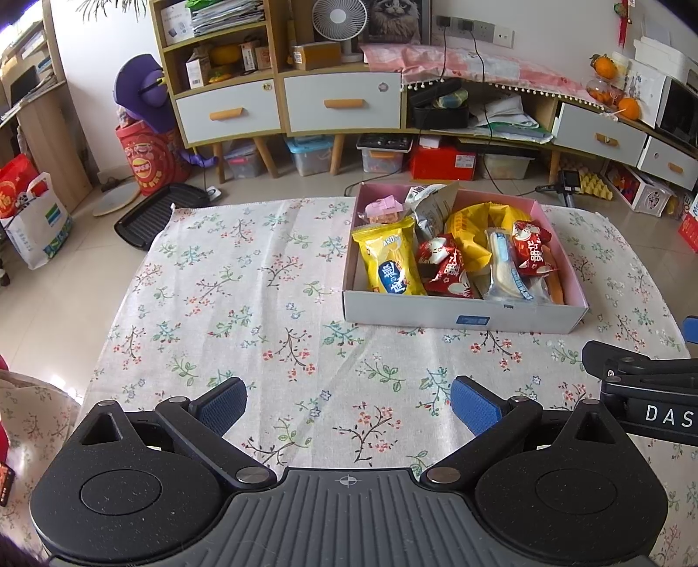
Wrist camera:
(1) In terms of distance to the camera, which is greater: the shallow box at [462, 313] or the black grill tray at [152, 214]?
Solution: the black grill tray
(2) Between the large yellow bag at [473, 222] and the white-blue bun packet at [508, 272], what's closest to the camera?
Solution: the white-blue bun packet
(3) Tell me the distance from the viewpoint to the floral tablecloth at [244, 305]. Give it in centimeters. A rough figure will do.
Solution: around 34 cm
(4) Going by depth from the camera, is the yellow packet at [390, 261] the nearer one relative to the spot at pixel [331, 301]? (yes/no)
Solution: yes
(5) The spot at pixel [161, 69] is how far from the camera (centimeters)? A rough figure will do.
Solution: around 78 cm
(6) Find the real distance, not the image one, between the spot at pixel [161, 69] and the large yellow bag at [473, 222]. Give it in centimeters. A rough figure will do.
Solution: around 117 cm
